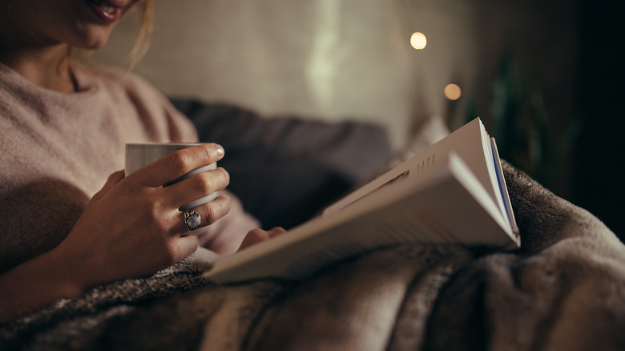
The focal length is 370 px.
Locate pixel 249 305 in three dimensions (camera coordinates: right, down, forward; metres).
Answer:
(-0.06, 0.12, 0.34)

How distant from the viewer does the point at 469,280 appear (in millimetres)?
309

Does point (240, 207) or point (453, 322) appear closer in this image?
point (453, 322)

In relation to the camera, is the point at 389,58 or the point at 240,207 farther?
the point at 389,58

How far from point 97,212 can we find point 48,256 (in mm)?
71

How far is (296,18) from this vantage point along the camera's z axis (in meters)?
1.57

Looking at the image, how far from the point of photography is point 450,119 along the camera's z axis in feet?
6.73

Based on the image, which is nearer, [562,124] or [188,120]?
[188,120]

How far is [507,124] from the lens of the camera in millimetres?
1783

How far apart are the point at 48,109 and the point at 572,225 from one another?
71 cm

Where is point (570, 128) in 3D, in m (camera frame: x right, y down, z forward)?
(1.22, -0.22, 1.75)

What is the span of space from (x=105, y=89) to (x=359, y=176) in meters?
0.73

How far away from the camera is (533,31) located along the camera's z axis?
2.11m

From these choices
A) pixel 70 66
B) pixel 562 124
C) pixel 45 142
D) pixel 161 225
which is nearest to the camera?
pixel 161 225

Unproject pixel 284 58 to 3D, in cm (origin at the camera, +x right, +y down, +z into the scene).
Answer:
(-12, -50, 156)

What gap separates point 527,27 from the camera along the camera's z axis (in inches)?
82.4

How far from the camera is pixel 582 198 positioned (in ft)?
6.97

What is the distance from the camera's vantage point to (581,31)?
211 cm

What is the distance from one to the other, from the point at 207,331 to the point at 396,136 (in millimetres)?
1691

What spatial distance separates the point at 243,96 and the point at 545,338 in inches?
53.8

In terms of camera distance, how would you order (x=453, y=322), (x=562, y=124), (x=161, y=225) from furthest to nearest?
(x=562, y=124) > (x=161, y=225) > (x=453, y=322)

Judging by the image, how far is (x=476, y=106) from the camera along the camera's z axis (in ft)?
6.69

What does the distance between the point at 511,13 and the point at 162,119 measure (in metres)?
2.03
